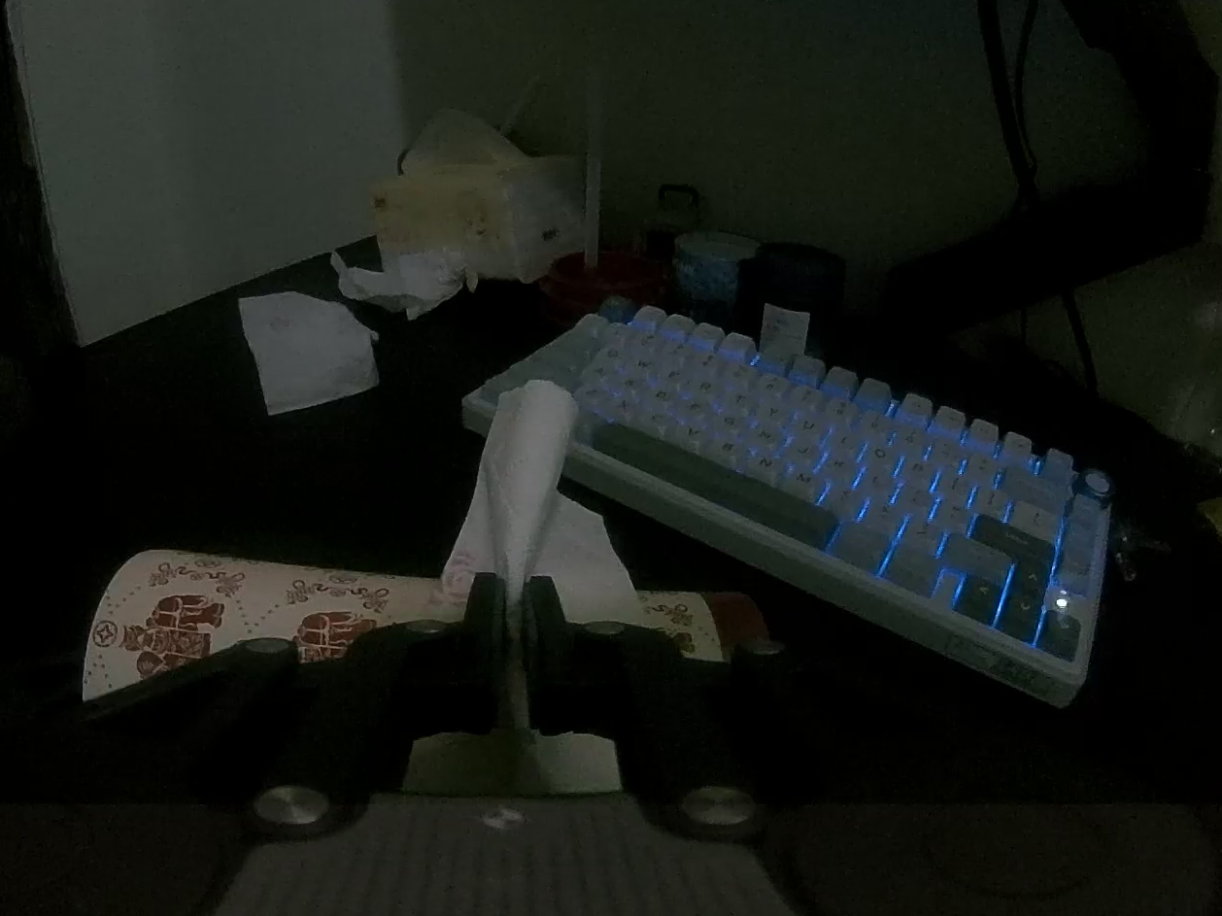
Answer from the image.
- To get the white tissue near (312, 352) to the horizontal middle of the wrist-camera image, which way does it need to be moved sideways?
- right
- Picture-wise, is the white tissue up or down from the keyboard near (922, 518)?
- up
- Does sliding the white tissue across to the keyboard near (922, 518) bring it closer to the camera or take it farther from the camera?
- closer
